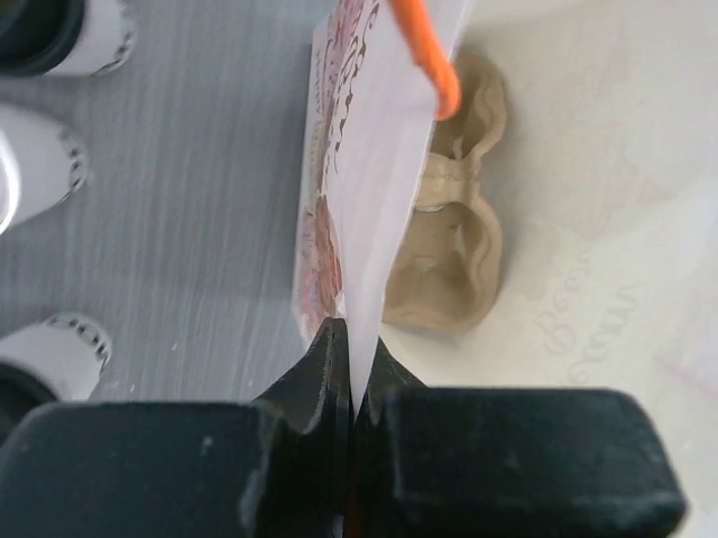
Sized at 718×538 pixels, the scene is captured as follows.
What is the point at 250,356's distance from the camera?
389 mm

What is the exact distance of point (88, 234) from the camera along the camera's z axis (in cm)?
34.3

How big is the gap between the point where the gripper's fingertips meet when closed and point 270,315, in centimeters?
24.3

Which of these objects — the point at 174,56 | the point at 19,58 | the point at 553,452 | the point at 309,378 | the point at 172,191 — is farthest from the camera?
the point at 172,191

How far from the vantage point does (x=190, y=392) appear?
15.44 inches

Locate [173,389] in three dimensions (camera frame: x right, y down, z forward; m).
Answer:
(-0.166, 0.105, 0.390)

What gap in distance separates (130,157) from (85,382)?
16.8cm

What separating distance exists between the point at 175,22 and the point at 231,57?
0.04m

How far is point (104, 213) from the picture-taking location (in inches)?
13.38

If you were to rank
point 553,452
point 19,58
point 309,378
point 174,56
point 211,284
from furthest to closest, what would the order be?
point 211,284 → point 174,56 → point 19,58 → point 309,378 → point 553,452

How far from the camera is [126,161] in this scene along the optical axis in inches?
13.03

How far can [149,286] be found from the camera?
360 millimetres

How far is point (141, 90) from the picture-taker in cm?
31.8

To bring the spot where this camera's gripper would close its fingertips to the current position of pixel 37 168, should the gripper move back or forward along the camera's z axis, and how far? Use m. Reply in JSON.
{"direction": "forward", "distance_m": 0.100}

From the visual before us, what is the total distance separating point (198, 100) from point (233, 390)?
9.67 inches

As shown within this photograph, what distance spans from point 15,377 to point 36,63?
0.577 feet

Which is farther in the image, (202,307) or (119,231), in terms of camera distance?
(202,307)

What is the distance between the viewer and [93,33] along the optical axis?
233mm

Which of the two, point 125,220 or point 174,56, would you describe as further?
point 125,220

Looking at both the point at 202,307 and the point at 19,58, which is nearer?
the point at 19,58

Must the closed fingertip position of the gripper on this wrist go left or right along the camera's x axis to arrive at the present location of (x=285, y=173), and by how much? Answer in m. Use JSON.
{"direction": "left", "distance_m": 0.055}

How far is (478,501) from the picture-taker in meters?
0.03

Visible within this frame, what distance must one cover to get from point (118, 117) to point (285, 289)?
0.593ft

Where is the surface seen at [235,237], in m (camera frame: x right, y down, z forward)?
(-0.101, -0.028, 0.357)

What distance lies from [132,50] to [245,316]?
21.7 centimetres

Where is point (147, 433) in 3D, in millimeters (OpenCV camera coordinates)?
(-16, 12, 33)

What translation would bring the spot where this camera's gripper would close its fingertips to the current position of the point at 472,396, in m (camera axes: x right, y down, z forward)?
(0.012, -0.008, -0.114)
